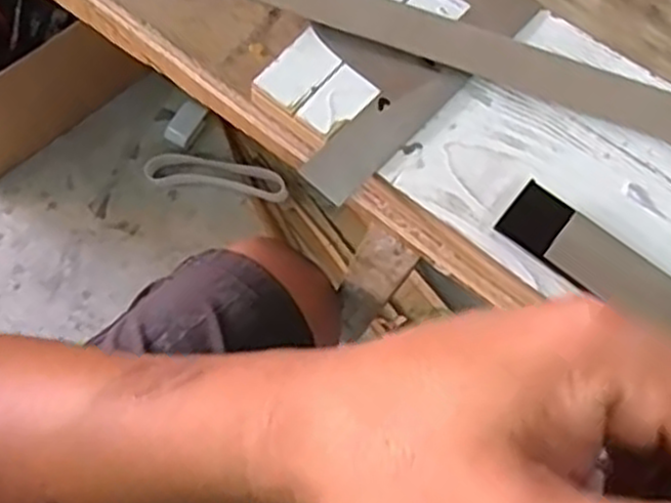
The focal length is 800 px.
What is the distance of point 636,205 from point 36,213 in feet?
3.094

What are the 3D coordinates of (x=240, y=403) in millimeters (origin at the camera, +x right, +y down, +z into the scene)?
(-29, 43, 236)

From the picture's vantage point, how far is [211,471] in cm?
23.5

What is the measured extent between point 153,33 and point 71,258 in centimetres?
77.6

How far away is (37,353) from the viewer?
0.286 metres

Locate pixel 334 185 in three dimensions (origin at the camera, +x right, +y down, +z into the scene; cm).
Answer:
(-0.2, -2.9, 33.8)

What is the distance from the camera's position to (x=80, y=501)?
0.848 ft

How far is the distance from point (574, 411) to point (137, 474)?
0.127 metres

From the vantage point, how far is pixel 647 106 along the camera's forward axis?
361mm

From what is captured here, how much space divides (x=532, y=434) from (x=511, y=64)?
0.214 metres

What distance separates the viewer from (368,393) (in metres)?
0.219

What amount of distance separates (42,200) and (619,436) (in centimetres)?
104.1

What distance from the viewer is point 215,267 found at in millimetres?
565

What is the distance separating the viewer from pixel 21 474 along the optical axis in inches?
10.19

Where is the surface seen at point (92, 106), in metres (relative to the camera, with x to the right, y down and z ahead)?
(-0.363, -0.217, 1.138)

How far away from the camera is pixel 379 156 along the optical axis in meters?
0.344

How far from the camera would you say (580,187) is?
342 millimetres
